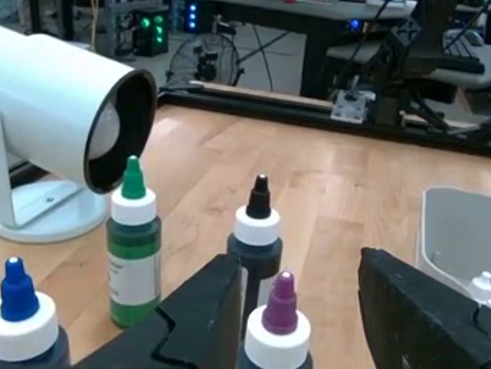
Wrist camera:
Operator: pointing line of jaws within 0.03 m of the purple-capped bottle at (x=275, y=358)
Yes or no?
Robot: no
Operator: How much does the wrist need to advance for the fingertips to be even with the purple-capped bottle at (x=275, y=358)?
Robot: about 5.5 cm
